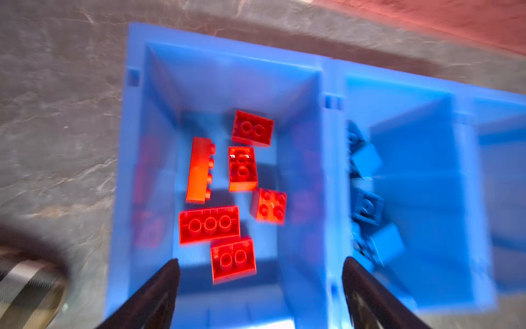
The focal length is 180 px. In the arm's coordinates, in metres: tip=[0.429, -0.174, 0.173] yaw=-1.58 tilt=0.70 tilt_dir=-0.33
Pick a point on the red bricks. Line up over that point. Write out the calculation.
Red bricks: at (209, 224)
Spot straight below the gripper: (234, 230)
Error right in the picture ≈ -0.027 m
Error up in the picture ≈ 0.007 m
Picture right, in the arm's axes = (cos(yaw), sin(yaw)) = (cos(-1.58), sin(-1.58)) = (-0.009, -1.000)
Picture up, in the arm's axes = (-sin(yaw), cos(yaw)) = (1.000, -0.009)
Move = error right × picture right + error up × picture up = -0.027 × (-0.009, -1.000) + 0.007 × (1.000, -0.009) = (0.007, 0.027) m
Target = tip + move = (0.429, -0.174) + (0.007, 0.027) = (0.436, -0.147) m
Distance to move = √(0.007² + 0.027²) = 0.028 m
Already lined up (within 0.02 m)? 0.028 ≥ 0.02, so no
